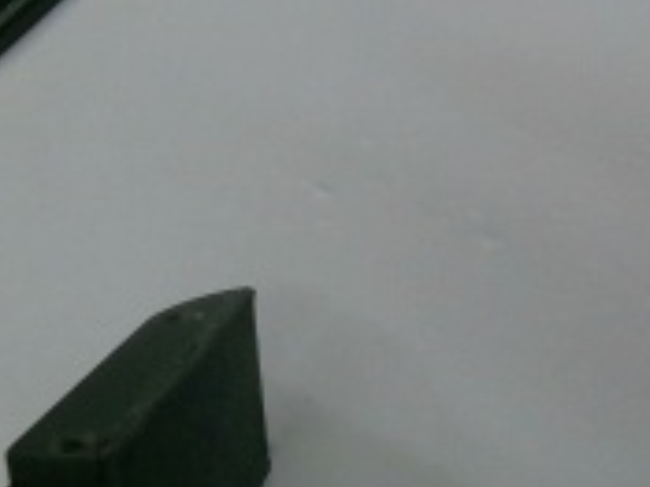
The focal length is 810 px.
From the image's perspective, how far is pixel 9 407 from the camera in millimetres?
115

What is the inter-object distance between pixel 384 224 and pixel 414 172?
0.010m

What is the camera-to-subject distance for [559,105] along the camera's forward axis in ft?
0.416

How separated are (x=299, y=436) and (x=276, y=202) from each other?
0.037 meters

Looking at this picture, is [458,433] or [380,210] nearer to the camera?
[458,433]

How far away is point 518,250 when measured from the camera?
0.114m

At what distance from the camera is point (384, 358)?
0.357 ft

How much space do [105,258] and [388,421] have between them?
0.049m

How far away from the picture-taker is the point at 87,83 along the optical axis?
0.477 ft

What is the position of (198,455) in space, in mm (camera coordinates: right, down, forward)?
(-11, 19, 74)

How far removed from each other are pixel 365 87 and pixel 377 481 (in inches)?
2.58

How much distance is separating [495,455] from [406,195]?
42 mm

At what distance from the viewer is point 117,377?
2.83 inches

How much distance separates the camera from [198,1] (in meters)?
0.152

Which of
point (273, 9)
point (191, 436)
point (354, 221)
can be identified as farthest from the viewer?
point (273, 9)

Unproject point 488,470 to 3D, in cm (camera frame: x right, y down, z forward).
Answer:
(2.0, 2.8, 9.8)

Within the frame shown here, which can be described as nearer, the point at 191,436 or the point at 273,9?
the point at 191,436

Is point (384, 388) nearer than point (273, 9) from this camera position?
Yes

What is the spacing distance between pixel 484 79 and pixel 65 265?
70 mm

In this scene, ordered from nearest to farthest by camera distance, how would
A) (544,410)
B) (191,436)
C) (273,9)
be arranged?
(191,436), (544,410), (273,9)

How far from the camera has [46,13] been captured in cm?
15.6

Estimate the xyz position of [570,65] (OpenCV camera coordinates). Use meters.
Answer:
(0.041, -0.030, 0.131)

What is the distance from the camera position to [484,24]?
0.456 ft
